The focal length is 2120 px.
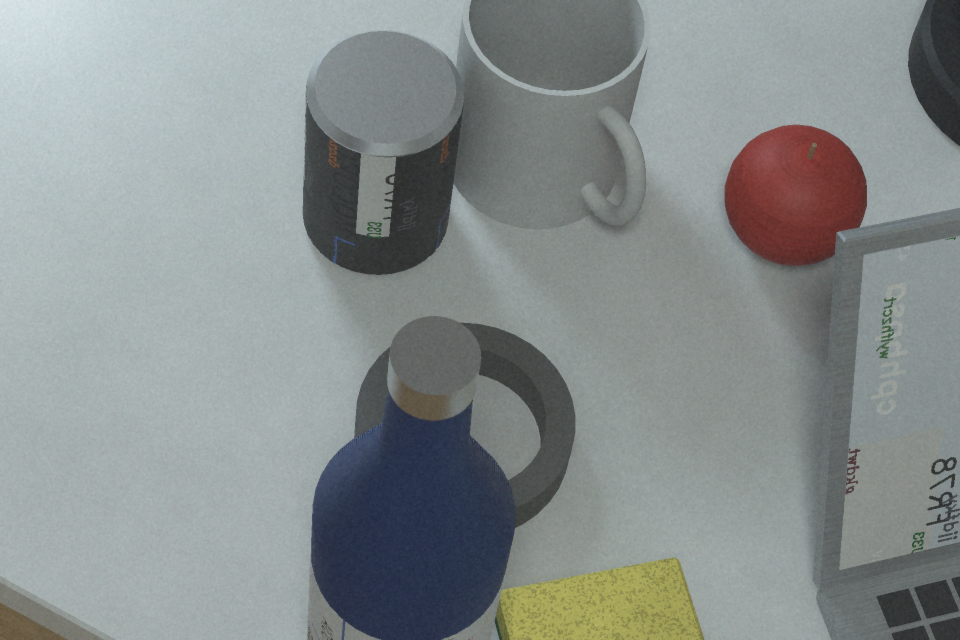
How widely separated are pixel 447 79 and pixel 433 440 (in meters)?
0.320

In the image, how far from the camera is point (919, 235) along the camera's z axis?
34.79 inches

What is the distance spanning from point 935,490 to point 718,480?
0.107 metres

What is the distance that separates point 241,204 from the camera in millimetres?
1080

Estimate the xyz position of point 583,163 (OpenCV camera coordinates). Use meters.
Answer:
(0.051, -0.077, 1.046)

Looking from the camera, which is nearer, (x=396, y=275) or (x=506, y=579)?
(x=506, y=579)

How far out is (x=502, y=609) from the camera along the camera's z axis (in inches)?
37.34

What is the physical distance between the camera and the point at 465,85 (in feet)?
3.377

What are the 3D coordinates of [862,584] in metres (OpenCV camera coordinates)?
(0.177, 0.123, 0.985)

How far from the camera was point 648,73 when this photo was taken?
114.7 cm

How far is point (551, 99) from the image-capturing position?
0.995 metres

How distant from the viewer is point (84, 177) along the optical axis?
1.080m

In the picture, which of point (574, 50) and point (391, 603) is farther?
point (574, 50)

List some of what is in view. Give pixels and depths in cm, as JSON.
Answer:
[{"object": "mug", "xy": [544, 132], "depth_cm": 101.7}]

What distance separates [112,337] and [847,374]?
0.358m

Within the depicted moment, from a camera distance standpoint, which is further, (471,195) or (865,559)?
(471,195)

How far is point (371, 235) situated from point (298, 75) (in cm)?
13.8

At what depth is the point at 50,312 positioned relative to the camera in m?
1.037
